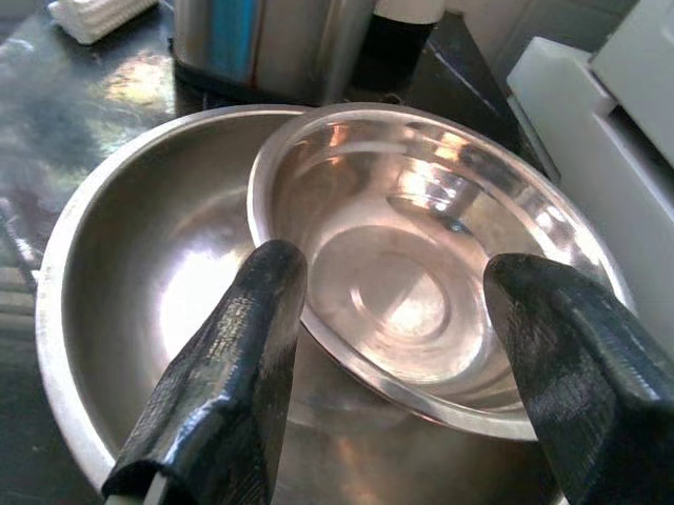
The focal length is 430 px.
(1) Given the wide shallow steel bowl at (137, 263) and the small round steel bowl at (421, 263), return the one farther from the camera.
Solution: The small round steel bowl
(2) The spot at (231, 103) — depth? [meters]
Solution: Approximately 0.249 m
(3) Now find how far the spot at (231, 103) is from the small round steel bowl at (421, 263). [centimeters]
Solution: Approximately 14.7 cm
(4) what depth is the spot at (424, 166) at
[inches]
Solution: Approximately 7.7 in
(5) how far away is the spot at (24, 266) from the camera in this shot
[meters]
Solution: Approximately 0.150 m
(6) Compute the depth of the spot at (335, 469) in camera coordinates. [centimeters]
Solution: Approximately 13.4 cm
